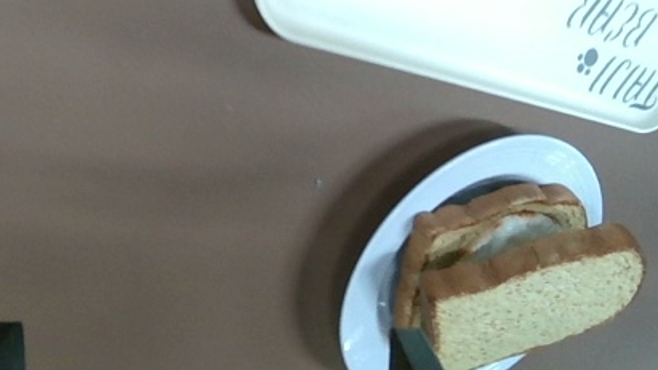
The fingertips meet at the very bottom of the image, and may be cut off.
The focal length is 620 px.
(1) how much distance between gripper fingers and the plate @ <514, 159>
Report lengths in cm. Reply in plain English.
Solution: The plate @ <514, 159> is located 29.8 centimetres from the end effector's fingertips.
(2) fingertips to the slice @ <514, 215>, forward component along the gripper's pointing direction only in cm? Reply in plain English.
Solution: The along-axis distance from the fingertips to the slice @ <514, 215> works out to 23.0 centimetres.
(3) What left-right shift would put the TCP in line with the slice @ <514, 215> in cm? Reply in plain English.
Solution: Centering the tool tip on the slice @ <514, 215> calls for a sideways translation of 18.1 centimetres to the right.
